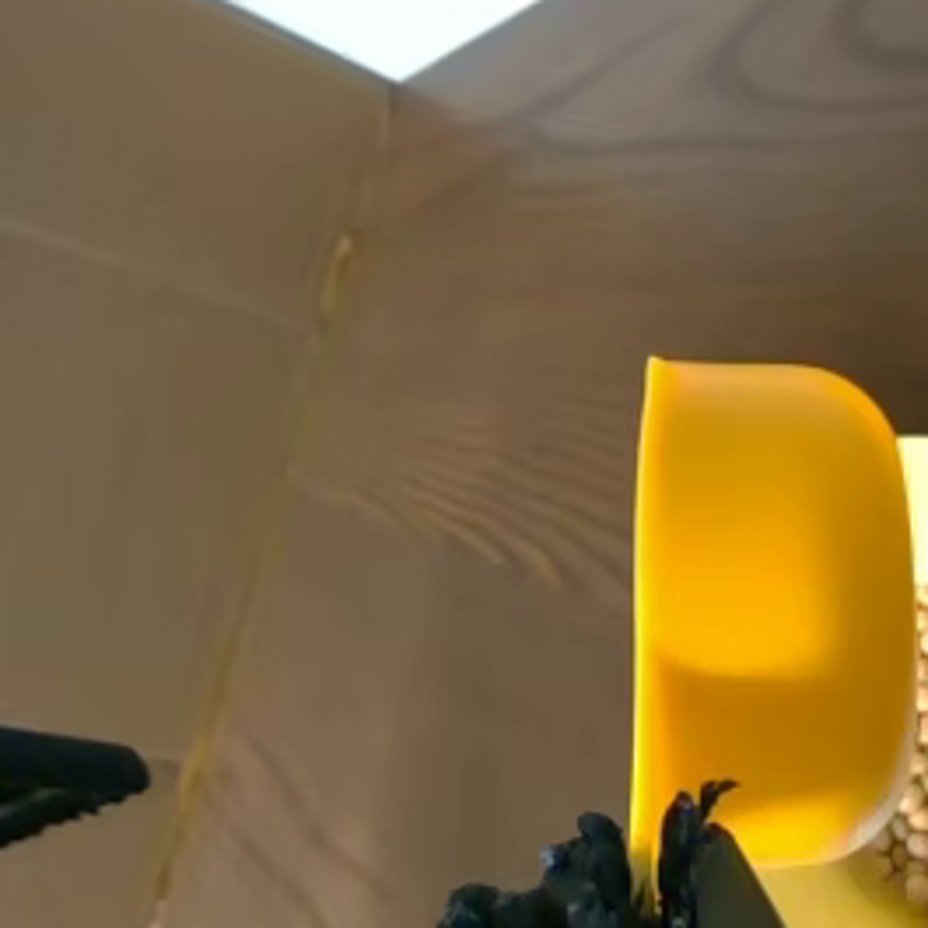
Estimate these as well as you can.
1. Quick check: width of the bright yellow plastic scoop? Reply in plain English.
I'd say 3.1 centimeters.
2. Give me the longest visible dimension of the bright yellow plastic scoop. Reply in plain English.
It comes to about 5.9 centimeters.
3. What is the depth value of the bright yellow plastic scoop? Reply in plain English.
I'd estimate 12.9 centimeters.
